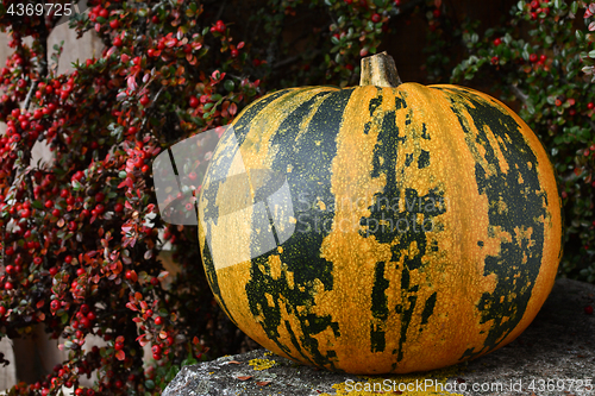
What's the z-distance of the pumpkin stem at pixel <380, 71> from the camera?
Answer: around 526 millimeters
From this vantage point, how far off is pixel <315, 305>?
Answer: around 464 millimeters
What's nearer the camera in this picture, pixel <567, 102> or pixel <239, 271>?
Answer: pixel <239, 271>
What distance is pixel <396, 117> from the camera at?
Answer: around 472 millimeters
